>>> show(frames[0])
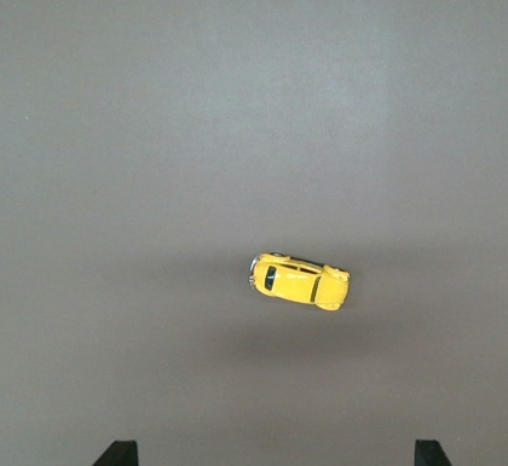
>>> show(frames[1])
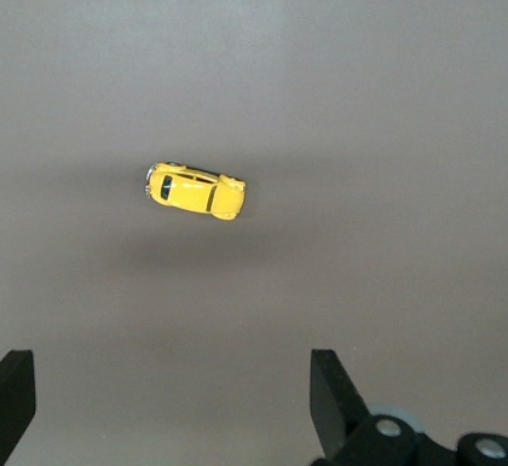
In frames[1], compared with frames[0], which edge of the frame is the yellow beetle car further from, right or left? Right.
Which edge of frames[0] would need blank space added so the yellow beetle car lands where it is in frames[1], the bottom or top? Bottom.
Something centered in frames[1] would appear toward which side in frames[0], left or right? Right.
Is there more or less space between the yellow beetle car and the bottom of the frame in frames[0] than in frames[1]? Less.
